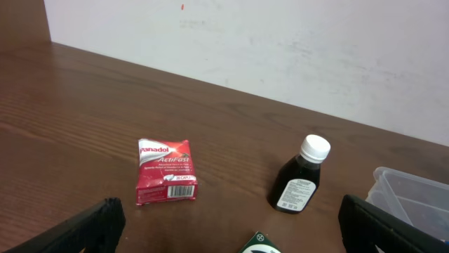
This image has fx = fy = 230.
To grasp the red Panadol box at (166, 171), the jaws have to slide left.
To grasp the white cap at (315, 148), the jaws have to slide right.
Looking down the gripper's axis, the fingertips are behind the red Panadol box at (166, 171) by 15.3 centimetres.
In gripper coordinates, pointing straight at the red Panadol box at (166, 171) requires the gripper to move down.
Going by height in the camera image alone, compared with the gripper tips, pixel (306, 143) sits higher.
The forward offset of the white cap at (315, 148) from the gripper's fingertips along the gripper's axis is 14.8 centimetres.
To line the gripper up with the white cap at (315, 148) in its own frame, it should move 10.0 centimetres to the right and 6.2 centimetres down.
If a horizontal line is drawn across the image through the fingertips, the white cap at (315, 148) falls above it.
